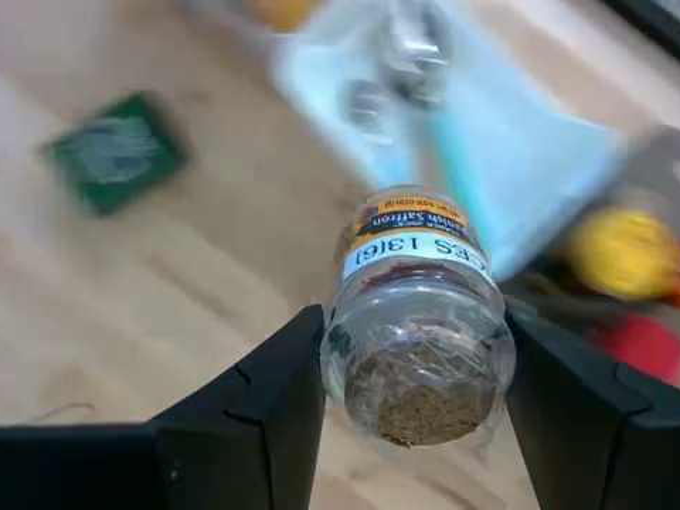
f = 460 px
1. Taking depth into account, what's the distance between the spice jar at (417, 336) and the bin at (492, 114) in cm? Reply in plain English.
Measured point to point, the spice jar at (417, 336) and the bin at (492, 114) are 32.3 centimetres apart.
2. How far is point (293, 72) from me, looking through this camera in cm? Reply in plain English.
In this image, the depth of point (293, 72) is roughly 29.4 centimetres.
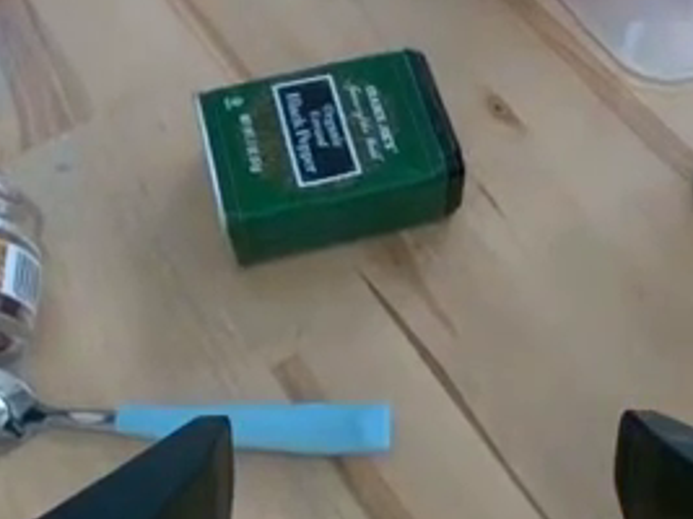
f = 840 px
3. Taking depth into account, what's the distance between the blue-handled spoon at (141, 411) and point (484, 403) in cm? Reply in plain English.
Measured point to point, the blue-handled spoon at (141, 411) and point (484, 403) are 10.8 centimetres apart.
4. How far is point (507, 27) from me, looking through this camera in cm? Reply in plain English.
In this image, the depth of point (507, 27) is roughly 34.9 centimetres.
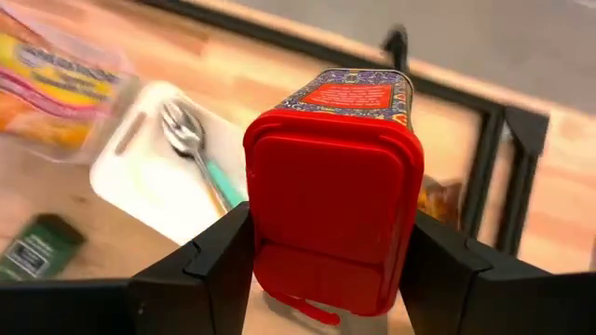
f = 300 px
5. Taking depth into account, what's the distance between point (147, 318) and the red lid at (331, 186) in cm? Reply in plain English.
Measured point to point, point (147, 318) and the red lid at (331, 186) are 5.0 centimetres apart.
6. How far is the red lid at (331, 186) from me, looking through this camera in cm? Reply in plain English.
In this image, the depth of the red lid at (331, 186) is roughly 7.8 centimetres.
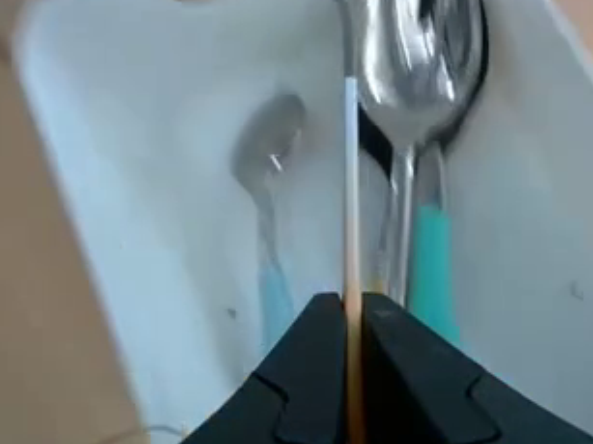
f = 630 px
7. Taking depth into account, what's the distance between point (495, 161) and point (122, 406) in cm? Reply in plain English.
Measured point to point, point (495, 161) and point (122, 406) are 15.1 centimetres apart.
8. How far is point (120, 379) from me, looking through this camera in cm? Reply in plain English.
In this image, the depth of point (120, 379) is roughly 21.8 centimetres.
